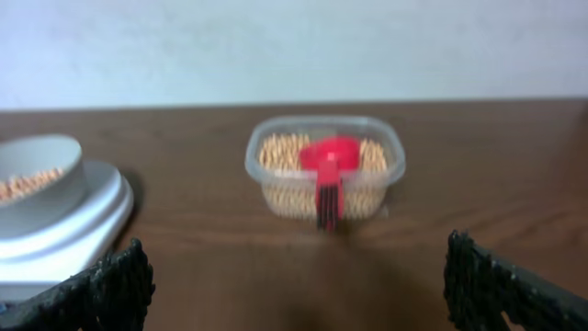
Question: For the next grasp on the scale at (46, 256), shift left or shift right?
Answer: left

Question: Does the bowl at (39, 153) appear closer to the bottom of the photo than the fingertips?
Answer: no

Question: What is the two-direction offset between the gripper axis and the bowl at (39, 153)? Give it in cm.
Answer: 27.1 cm left, 5.0 cm down

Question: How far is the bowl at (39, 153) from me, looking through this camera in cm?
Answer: 31.7 cm

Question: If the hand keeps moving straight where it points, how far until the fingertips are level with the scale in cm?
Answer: 13.3 cm

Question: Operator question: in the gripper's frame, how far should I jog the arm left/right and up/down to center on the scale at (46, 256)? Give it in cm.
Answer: 22.0 cm left, 11.4 cm down

